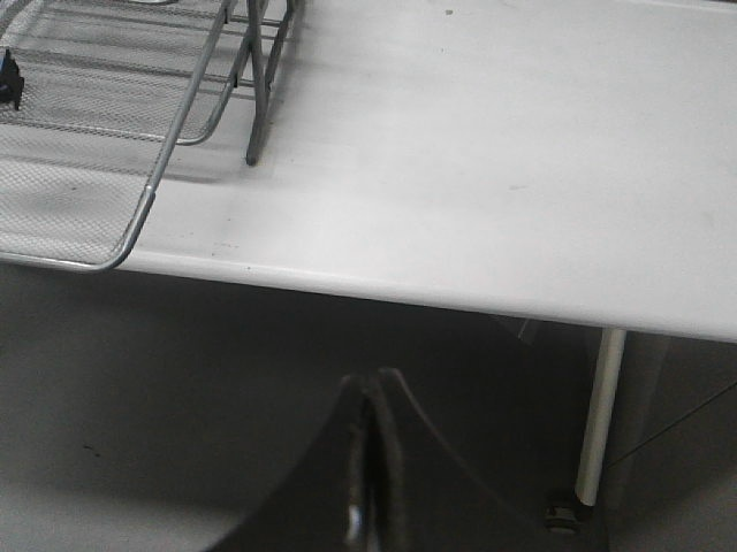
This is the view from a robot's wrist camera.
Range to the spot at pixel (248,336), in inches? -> 45.9
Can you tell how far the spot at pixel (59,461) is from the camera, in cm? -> 104.2
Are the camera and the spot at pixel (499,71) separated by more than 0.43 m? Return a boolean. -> true
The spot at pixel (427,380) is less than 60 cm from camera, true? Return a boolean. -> false
